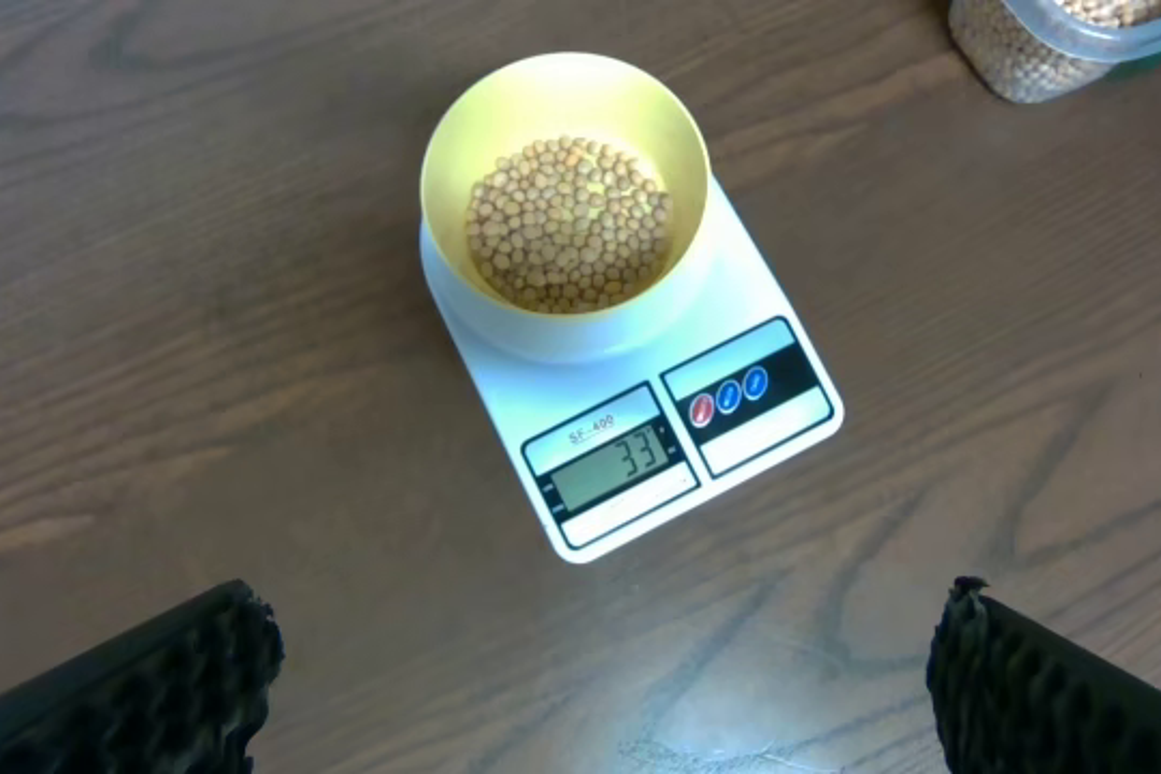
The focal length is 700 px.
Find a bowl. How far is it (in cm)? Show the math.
Position in the image: (568, 220)
Edges: (564, 54), (564, 360)
Size in the image = 360 - 54 = 306 px
Actual size ≈ 13.0 cm
Distance from the camera = focal length · actual size / size in the image = 700 · 13.0 / 306 = 29.7 cm
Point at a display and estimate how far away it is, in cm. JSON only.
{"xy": [609, 465], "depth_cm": 32.3}
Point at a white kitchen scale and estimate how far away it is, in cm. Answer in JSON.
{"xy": [502, 388], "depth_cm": 32.5}
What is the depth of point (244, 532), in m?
0.334
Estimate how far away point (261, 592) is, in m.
0.328
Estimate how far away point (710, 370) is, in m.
0.331
